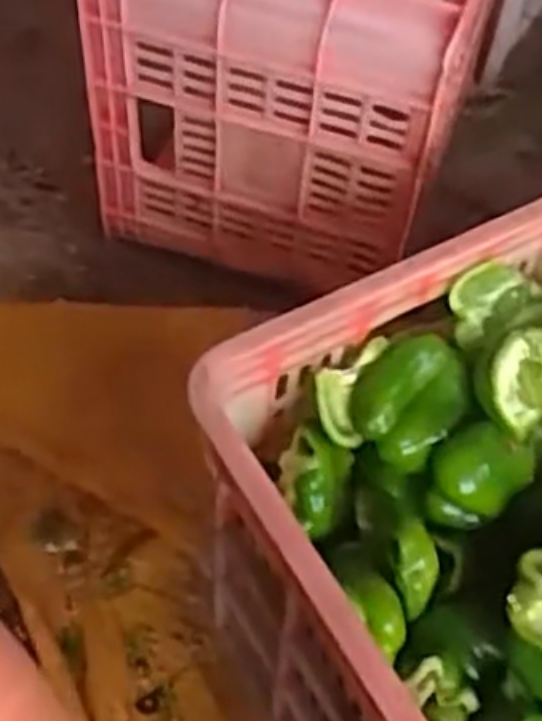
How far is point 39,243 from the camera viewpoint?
0.974 m

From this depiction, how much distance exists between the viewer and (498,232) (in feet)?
2.156

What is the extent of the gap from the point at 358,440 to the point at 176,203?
0.324 m

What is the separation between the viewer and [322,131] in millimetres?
771

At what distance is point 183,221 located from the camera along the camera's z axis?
2.916ft

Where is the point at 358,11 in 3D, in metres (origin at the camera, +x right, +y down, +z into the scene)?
(0.060, -0.238, 0.698)

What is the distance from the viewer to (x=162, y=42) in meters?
0.744

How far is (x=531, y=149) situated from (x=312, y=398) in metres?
0.592

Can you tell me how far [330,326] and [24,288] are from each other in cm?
45.0

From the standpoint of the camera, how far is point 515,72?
112.9 cm

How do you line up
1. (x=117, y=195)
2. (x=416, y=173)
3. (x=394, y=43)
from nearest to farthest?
(x=394, y=43) < (x=416, y=173) < (x=117, y=195)

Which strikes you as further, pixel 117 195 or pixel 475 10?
pixel 117 195

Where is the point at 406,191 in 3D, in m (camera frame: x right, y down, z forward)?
(0.107, -0.133, 0.810)

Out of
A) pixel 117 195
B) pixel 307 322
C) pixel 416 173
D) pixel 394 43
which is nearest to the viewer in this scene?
pixel 307 322

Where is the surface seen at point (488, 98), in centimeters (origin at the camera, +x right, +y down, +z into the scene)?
(23.5, -28.3, 110.5)

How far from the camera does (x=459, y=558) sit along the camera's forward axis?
61.3cm

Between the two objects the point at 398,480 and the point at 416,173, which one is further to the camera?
the point at 416,173

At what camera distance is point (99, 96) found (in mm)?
794

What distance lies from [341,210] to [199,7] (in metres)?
0.203

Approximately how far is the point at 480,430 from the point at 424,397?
0.042m

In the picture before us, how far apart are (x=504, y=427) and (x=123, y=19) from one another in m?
0.392

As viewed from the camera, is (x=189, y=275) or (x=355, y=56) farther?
(x=189, y=275)

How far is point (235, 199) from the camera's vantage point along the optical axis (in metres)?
0.853
